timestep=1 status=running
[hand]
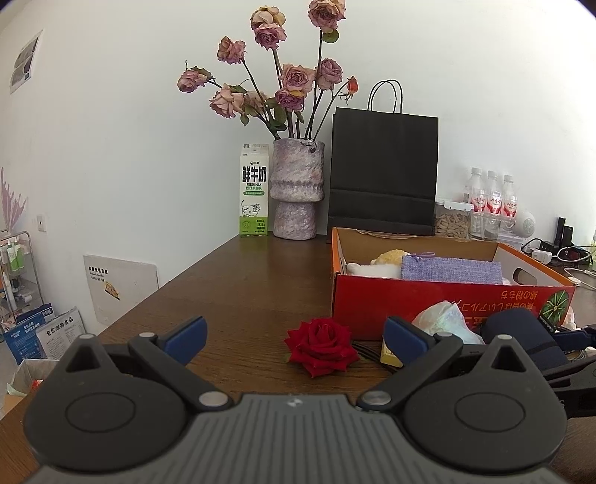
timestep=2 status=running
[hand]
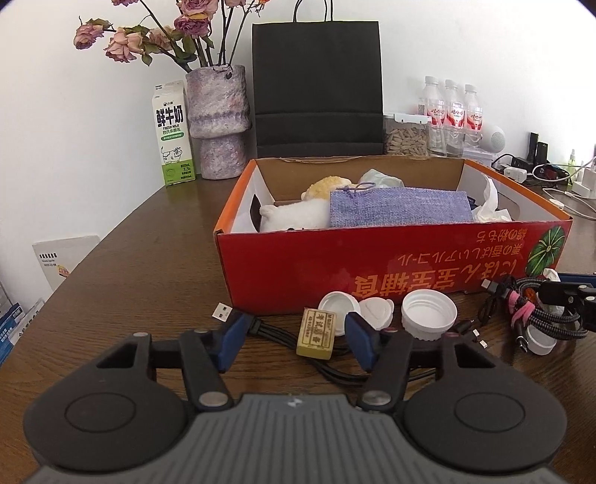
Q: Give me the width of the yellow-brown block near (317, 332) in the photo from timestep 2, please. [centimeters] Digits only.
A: 2.2
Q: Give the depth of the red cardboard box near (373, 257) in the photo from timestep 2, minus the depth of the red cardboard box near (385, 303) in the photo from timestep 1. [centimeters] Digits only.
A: -7.4
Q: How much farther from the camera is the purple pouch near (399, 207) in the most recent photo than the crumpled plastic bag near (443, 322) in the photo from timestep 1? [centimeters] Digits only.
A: 4.9
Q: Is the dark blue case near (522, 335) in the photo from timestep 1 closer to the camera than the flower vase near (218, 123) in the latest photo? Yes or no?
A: Yes.
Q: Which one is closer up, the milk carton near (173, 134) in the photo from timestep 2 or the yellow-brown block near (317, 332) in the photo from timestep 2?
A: yellow-brown block
